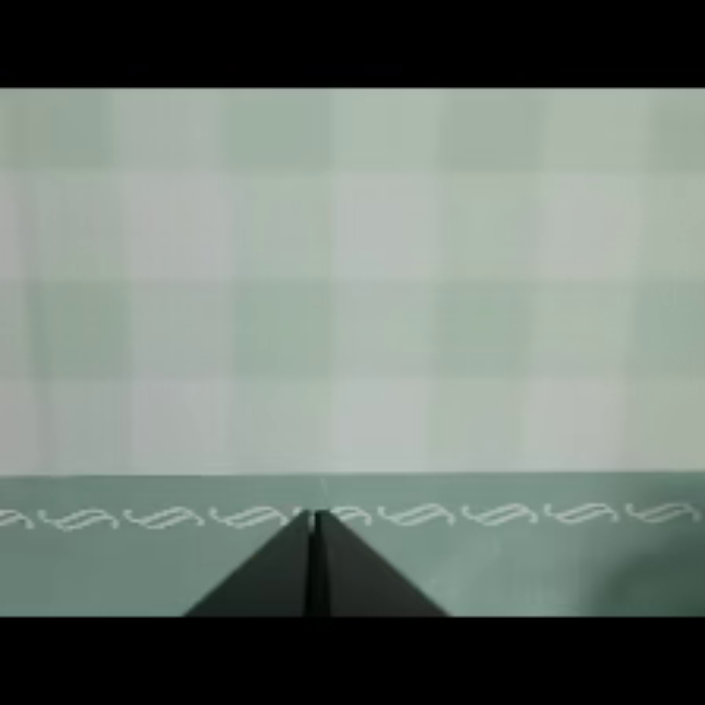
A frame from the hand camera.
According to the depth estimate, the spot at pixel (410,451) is 12.3 inches from the camera.
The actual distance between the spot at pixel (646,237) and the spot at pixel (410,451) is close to 5.1 inches.
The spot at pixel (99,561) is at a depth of 12.6 inches.
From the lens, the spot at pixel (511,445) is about 12.4 inches away.
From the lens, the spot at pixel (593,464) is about 12.5 inches away.
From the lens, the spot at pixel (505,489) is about 12.6 inches away.
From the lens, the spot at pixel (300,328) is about 11.8 inches away.
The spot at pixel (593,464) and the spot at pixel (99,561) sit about 8.8 inches from each other.
